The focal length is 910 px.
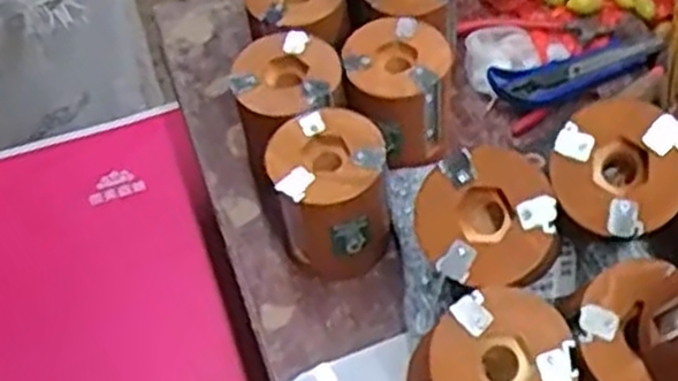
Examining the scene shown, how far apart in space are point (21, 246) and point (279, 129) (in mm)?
508

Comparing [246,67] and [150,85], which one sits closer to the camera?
[246,67]

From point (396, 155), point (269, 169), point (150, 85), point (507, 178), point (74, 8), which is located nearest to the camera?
point (507, 178)

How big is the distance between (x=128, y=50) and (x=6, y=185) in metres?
0.389

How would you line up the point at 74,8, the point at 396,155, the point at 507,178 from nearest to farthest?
the point at 507,178, the point at 396,155, the point at 74,8

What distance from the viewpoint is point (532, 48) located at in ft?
2.539

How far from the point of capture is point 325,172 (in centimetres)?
61.3

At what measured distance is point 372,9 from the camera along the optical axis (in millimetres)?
700

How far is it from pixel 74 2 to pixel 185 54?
47.3 centimetres

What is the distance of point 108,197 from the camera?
102.8 centimetres

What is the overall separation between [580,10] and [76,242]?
1.927 ft

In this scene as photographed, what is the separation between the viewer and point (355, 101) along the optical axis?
0.642m

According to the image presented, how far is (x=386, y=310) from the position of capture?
25.58 inches

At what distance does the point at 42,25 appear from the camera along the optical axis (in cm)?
124.0

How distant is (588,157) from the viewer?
51.0 centimetres

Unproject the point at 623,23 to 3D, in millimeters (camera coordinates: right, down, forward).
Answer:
(247, -145, 763)

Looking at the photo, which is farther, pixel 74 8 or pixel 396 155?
pixel 74 8

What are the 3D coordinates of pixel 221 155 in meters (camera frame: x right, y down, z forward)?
(-0.092, -0.028, 0.739)

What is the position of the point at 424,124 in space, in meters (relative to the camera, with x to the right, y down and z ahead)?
(0.063, -0.049, 0.665)

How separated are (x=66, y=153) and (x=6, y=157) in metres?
0.069

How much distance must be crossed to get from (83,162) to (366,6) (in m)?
0.482

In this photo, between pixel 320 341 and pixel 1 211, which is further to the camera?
pixel 1 211

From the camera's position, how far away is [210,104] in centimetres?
77.7
